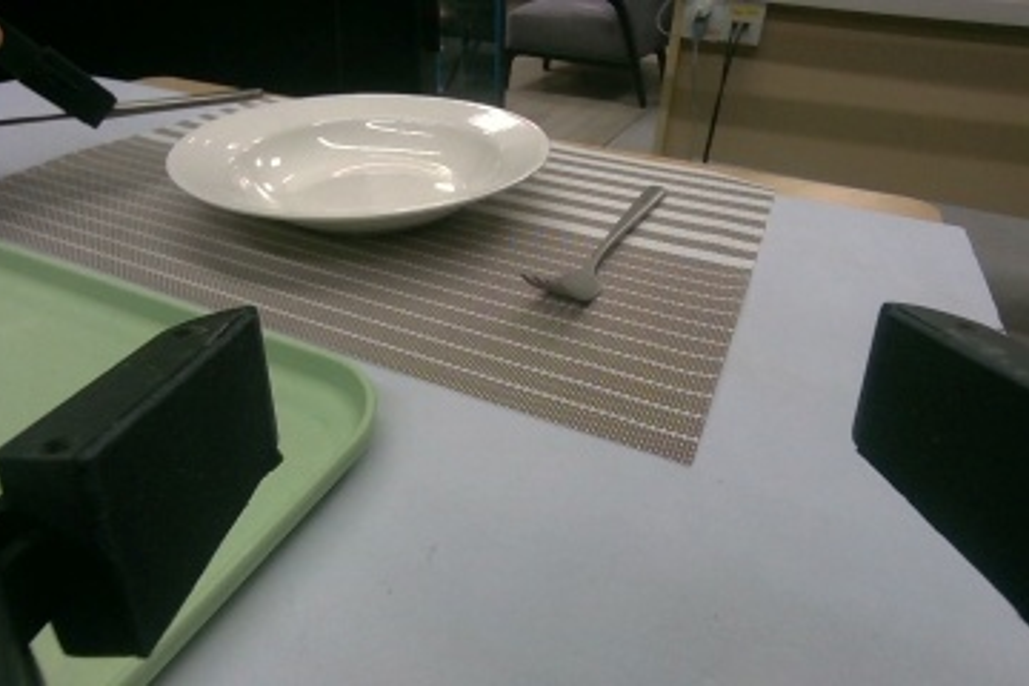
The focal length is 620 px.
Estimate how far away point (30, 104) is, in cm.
52.7
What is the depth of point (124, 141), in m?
0.459
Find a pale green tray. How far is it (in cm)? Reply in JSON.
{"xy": [27, 321], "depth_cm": 25.9}
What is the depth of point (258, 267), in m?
0.310
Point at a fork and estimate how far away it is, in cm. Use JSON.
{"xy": [575, 284], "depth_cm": 30.1}
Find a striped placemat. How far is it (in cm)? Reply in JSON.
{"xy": [413, 298], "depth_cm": 29.2}
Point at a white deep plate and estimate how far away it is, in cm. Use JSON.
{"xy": [332, 164], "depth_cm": 40.7}
